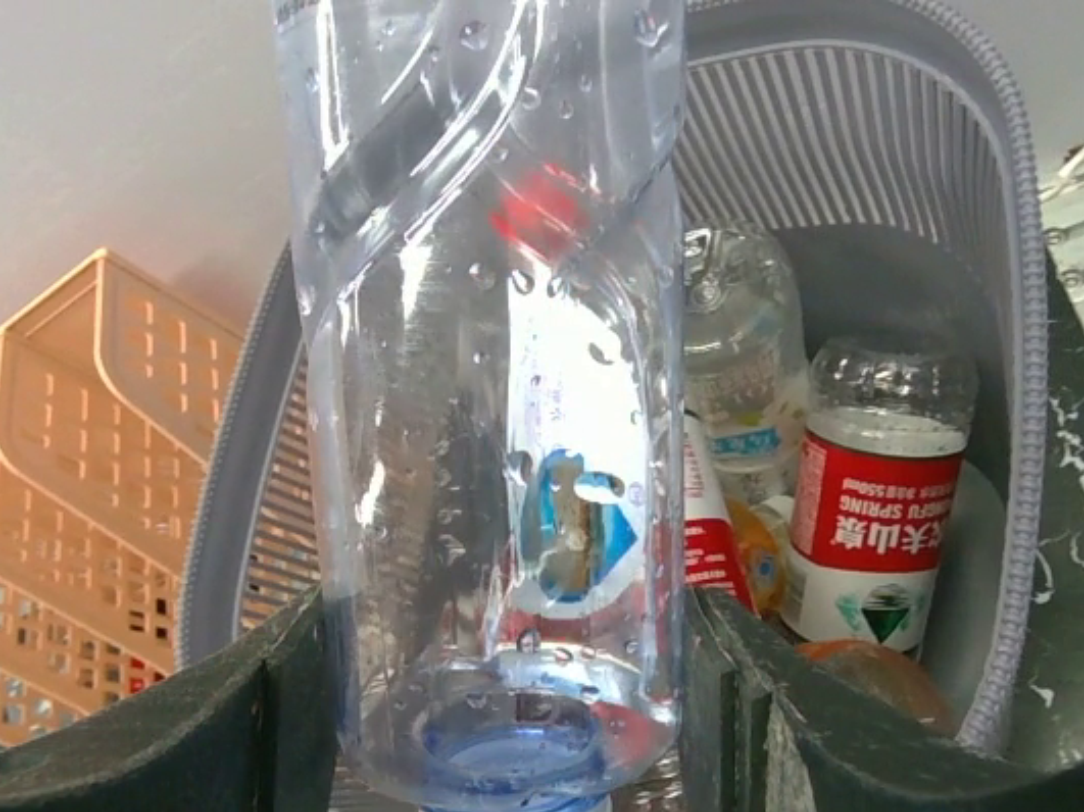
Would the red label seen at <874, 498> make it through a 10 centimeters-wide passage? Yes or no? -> Yes
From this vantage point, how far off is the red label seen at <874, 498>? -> 35.2 centimeters
